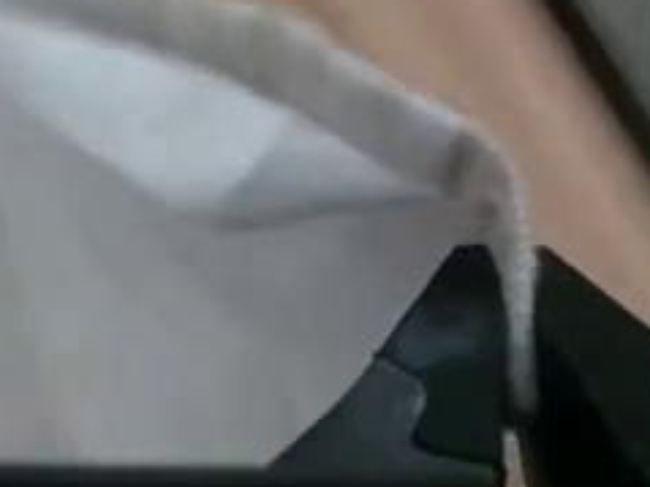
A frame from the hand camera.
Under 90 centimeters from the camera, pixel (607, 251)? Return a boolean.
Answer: true
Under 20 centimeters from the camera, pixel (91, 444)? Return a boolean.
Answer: false
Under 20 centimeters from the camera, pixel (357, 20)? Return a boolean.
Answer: false
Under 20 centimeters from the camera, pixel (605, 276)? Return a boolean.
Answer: false
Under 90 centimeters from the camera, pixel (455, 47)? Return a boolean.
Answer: true
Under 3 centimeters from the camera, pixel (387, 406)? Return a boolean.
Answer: false
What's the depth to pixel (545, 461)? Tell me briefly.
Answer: That's 8.6 centimeters.
